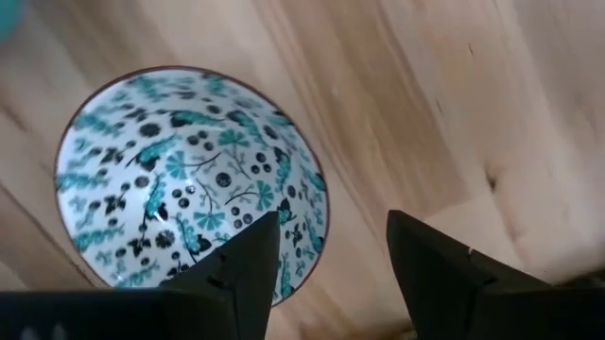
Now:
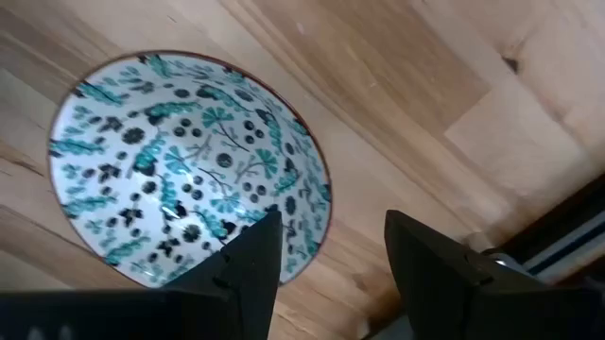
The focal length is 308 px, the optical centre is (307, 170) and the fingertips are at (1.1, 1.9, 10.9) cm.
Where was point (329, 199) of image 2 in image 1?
[319, 251]
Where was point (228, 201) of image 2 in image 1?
[211, 218]
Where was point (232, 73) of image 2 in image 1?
[280, 116]
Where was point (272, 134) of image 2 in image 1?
[279, 173]
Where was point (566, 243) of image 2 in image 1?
out of view
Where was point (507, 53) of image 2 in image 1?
[490, 173]
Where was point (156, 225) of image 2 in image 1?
[135, 220]
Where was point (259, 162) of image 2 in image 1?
[255, 193]
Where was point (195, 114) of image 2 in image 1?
[214, 130]
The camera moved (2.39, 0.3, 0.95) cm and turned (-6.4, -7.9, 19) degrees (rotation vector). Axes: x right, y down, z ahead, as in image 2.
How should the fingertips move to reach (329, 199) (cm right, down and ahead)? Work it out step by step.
In image 1: (319, 251)
Lens distortion: small
With the camera's turn undone = (319, 251) rotated by (6.4, 7.9, -19) degrees = (381, 202)
Shift in x = 381 - 329 = 52 px
Pixels from centre = 381 - 307 = 74 px
Depth = (focal length * move right - pixels from centre * move ahead) / shift = (308 * 2.39 - 74 * 0.95) / 52 = (736.12 - 70.3) / 52 = 665.82 / 52 = 12.8 cm
Right of the camera = (x - centre x) * depth / focal length = (329 - 307) * 12.8 / 308 = 0.9 cm
Down from the camera = (y - centre y) * depth / focal length = (199 - 170) * 12.8 / 308 = 1.2 cm
From the fingertips = (right, down, depth) - fingertips = (0.9, 1.2, 12.8) - (1.1, 1.9, 10.9) = (-0.2, -0.7, 1.9) cm
Between the fingers? no
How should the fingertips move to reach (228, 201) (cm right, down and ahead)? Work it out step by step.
In image 1: (211, 218)
Lens distortion: small
With the camera's turn undone = (211, 218) rotated by (6.4, 7.9, -19) degrees = (271, 203)
Shift in x = 271 - 228 = 43 px
Pixels from centre = 271 - 307 = -36 px
Depth = (focal length * move right - pixels from centre * move ahead) / shift = (308 * 2.39 - (-36) * 0.95) / 43 = (736.12 - (-34.2)) / 43 = 770.32 / 43 = 17.9 cm
Right of the camera = (x - centre x) * depth / focal length = (228 - 307) * 17.9 / 308 = -4.6 cm
Down from the camera = (y - centre y) * depth / focal length = (201 - 170) * 17.9 / 308 = 1.8 cm
From the fingertips = (right, down, depth) - fingertips = (-4.6, 1.8, 17.9) - (1.1, 1.9, 10.9) = (-5.7, -0.1, 7.0) cm
Between the fingers? no
